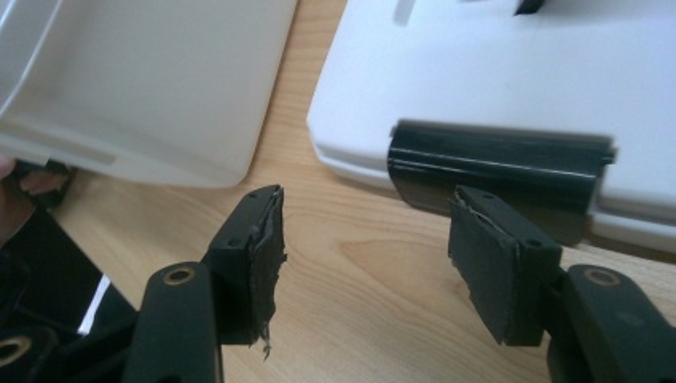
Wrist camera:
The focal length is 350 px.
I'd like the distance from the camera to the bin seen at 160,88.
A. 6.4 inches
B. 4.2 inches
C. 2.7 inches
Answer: A
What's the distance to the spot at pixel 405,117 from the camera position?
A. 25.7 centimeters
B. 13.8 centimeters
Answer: B
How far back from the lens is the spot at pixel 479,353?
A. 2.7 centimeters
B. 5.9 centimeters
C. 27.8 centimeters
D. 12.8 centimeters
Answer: D
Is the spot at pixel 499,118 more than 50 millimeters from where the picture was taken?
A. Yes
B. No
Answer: A
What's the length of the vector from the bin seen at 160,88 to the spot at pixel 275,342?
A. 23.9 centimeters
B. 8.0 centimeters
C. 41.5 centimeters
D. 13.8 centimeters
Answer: D
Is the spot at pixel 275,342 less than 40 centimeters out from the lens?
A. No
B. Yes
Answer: B
